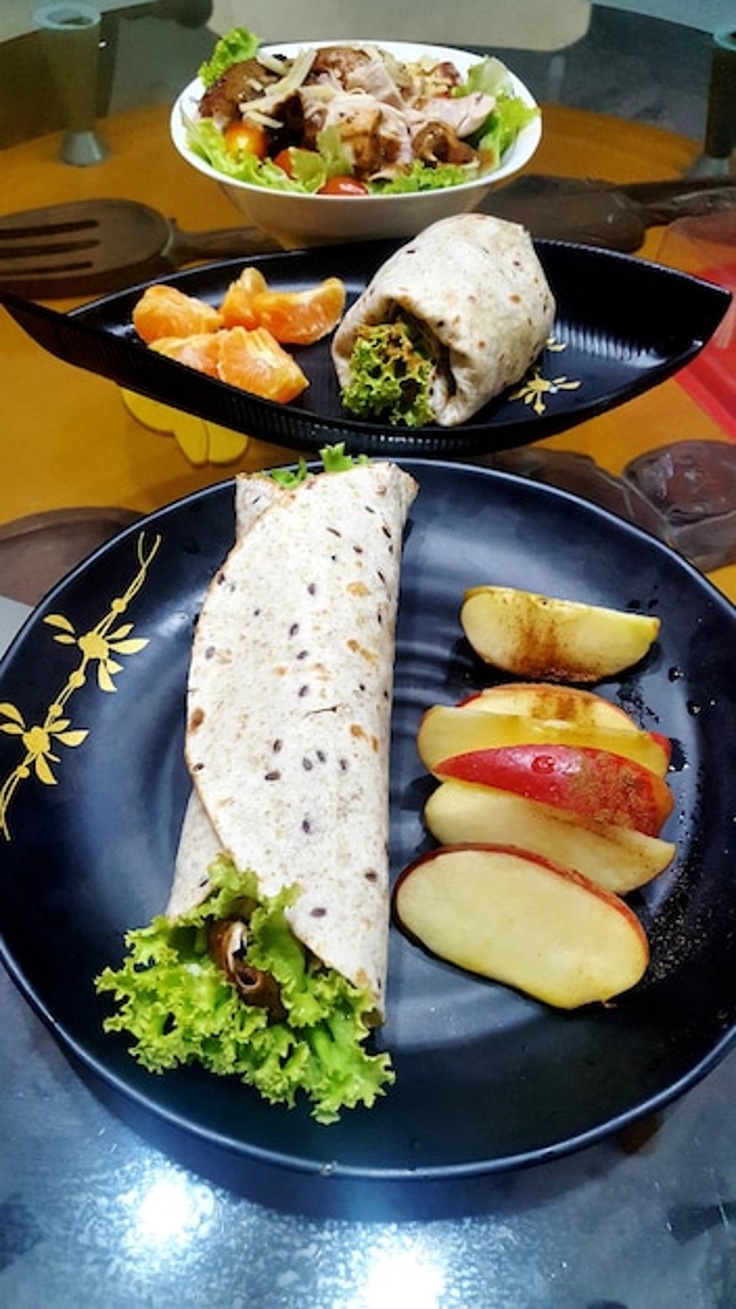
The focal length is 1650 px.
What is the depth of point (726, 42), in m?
0.870
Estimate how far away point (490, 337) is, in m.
0.620
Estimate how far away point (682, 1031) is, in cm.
43.8
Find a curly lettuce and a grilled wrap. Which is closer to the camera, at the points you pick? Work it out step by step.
Curly lettuce: at (233, 1027), depth ≈ 42.0 cm
Grilled wrap: at (302, 709), depth ≈ 48.4 cm
Compare the depths: 42.0 < 48.4
Closer to the camera: curly lettuce
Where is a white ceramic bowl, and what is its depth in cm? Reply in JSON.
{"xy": [356, 210], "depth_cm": 68.2}
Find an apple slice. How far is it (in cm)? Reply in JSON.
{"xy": [521, 923], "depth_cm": 45.1}
